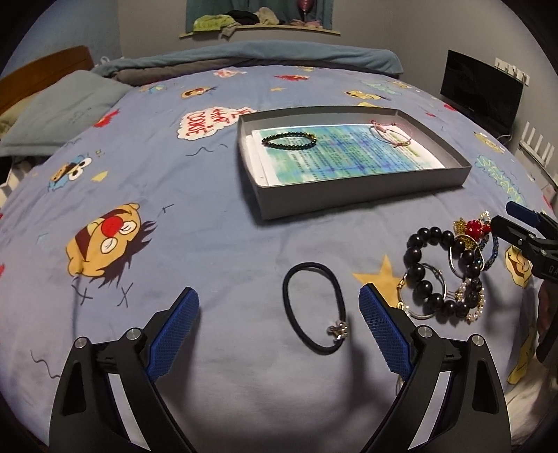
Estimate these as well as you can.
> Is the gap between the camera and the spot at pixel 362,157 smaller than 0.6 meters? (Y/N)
Y
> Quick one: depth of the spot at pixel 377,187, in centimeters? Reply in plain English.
Along the camera's viewing axis, the spot at pixel 377,187 is 18.4 centimeters out.
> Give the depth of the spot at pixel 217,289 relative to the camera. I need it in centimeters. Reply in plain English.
From the viewpoint of this photo, the spot at pixel 217,289 is 13.8 centimeters away.
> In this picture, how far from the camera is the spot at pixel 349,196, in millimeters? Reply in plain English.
The spot at pixel 349,196 sits 186 millimeters from the camera.
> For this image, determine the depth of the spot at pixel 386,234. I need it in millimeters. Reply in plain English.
The spot at pixel 386,234 is at a depth of 170 millimeters.
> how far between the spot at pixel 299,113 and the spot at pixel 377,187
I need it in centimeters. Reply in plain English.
A string stretched from the spot at pixel 299,113 to the spot at pixel 377,187 would measure 19.1 centimeters.
